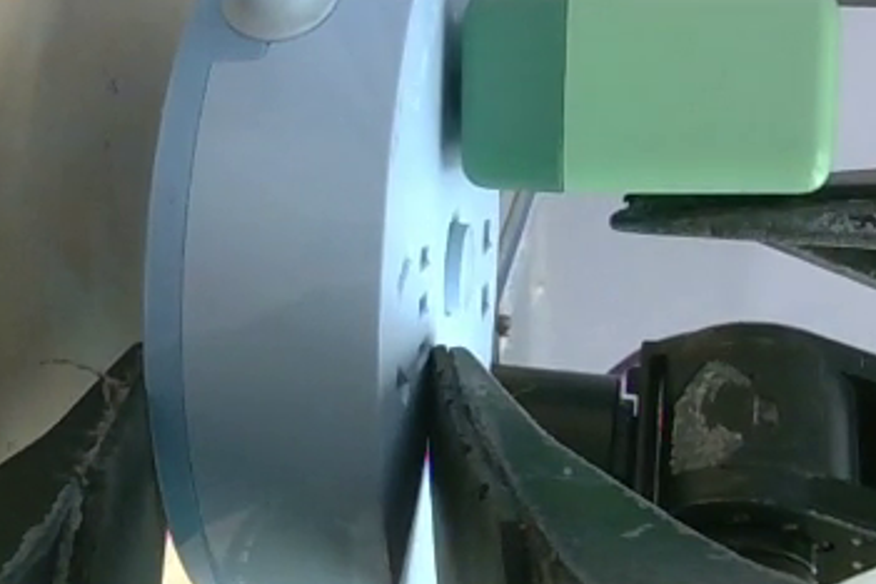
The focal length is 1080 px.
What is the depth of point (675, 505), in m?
0.340
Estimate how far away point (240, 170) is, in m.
0.121
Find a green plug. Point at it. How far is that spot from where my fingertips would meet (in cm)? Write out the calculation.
Where the fingertips would meet: at (297, 362), depth ≈ 14.9 cm
Green plug: at (642, 86), depth ≈ 13.3 cm
Forward = object depth - fingertip depth = 13.3 - 14.9 = -1.6 cm
Right of the fingertips ≈ 4.3 cm
Down from the fingertips ≈ -3.6 cm
Straight-line distance = sqrt(forward^2 + right^2 + down^2) = sqrt((-1.6)^2 + 4.3^2 + (-3.6)^2) = 5.8 cm
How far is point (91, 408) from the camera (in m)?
0.115
